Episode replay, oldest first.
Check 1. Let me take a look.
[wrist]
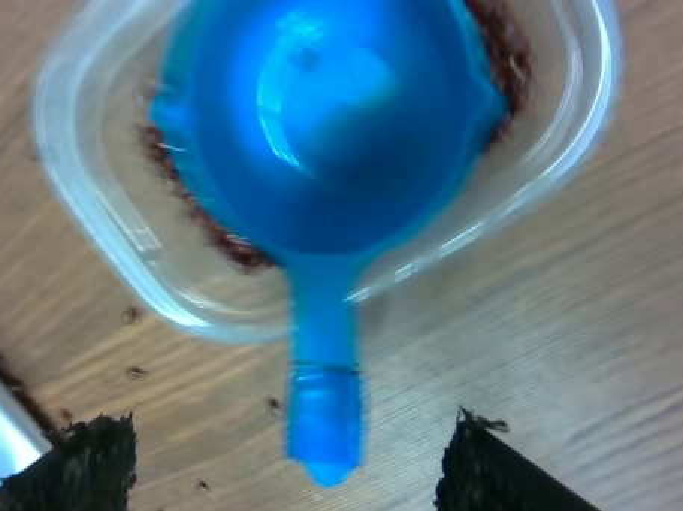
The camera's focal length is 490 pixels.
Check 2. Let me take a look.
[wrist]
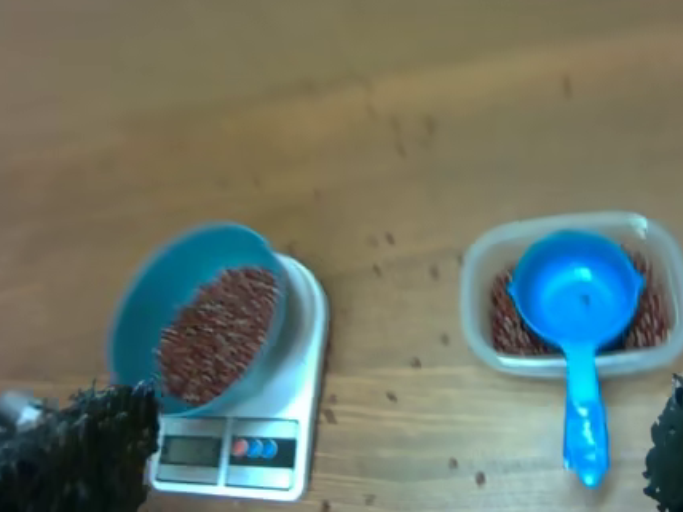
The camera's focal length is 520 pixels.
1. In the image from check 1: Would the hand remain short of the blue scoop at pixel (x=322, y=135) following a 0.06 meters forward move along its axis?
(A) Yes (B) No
A
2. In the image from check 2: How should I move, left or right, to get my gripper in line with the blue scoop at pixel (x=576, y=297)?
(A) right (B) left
A
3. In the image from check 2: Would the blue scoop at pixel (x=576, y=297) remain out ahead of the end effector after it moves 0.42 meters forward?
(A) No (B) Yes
A
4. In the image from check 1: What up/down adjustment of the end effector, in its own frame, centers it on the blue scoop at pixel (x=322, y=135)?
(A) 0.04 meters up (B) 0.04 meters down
A
